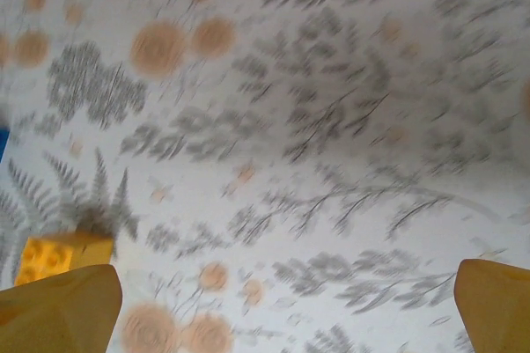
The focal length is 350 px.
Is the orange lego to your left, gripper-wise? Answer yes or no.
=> yes
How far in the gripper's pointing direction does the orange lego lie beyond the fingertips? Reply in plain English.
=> That'd be 81 mm.
